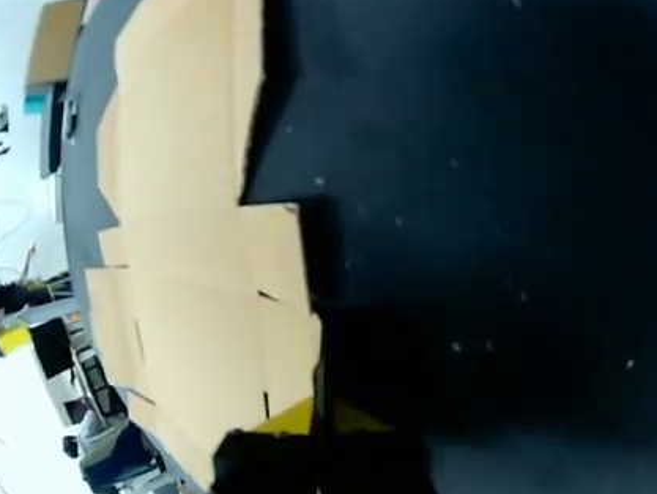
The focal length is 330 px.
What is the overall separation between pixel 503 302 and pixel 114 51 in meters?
0.398

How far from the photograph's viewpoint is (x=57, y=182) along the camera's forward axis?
190.3 cm

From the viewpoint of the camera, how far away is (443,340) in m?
0.089

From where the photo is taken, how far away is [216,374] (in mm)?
172

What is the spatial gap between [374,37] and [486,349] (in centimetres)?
9.9

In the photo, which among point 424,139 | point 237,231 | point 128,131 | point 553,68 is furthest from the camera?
point 128,131

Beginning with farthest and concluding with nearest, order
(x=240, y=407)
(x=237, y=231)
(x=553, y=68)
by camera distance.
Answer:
(x=240, y=407), (x=237, y=231), (x=553, y=68)

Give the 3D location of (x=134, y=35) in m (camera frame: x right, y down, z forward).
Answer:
(-0.161, -0.184, 0.202)

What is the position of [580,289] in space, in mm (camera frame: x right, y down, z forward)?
(62, 9, 63)

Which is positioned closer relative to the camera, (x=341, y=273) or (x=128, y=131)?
(x=341, y=273)

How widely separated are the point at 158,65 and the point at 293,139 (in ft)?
0.467

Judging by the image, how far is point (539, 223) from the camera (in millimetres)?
69

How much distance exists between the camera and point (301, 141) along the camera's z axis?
112 mm

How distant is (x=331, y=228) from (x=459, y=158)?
0.048 metres

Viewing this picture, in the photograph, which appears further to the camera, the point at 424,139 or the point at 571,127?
the point at 424,139

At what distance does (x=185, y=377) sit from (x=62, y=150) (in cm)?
64.7

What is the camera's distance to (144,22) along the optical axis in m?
0.189

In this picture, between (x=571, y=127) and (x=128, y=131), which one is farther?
(x=128, y=131)

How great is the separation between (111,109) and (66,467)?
3801 mm

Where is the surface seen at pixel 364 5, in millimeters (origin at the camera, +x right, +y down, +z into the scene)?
(13, -80, 88)

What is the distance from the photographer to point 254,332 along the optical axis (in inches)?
5.55

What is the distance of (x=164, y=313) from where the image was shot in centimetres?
20.6

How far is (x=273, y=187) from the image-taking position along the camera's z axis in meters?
0.124
